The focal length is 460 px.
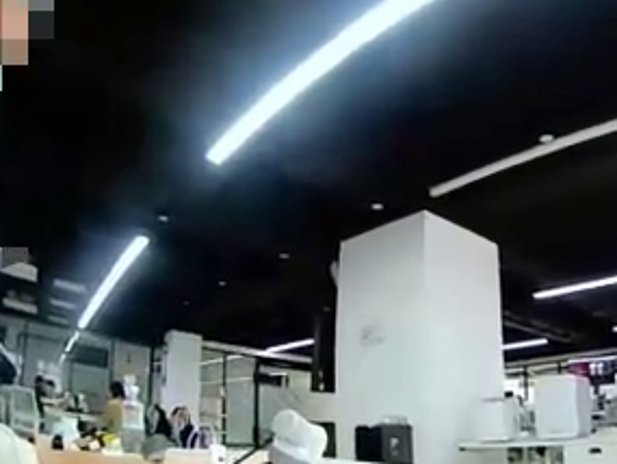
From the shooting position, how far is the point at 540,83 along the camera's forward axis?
2.48m

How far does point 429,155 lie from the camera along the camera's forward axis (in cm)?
327.9

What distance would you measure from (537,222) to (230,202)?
2.84 metres

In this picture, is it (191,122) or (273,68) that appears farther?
(191,122)

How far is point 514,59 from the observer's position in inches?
93.27

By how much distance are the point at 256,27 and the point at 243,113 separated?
53.6 centimetres

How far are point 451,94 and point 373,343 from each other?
205.9cm

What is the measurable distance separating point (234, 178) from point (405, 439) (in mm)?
2453

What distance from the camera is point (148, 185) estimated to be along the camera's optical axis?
403.5cm

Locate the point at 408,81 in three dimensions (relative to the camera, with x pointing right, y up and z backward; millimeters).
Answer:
(561, 945, -2713)

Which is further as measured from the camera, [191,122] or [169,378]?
[169,378]

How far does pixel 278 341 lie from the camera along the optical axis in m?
6.02

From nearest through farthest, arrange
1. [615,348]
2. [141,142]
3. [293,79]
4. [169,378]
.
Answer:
1. [293,79]
2. [141,142]
3. [615,348]
4. [169,378]

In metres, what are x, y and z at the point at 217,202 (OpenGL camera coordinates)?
(-0.860, 0.279, -4.203)

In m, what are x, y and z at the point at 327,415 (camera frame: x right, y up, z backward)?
(0.108, -1.624, -3.920)

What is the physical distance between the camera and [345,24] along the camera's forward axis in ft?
6.84

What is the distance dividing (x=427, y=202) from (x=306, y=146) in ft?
3.93

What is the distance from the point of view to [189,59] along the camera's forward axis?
8.957ft

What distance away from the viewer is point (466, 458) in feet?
9.66

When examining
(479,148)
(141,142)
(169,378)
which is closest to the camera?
(479,148)

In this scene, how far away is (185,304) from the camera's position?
21.345ft

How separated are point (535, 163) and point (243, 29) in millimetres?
2313

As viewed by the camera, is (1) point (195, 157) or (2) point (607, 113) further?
(1) point (195, 157)
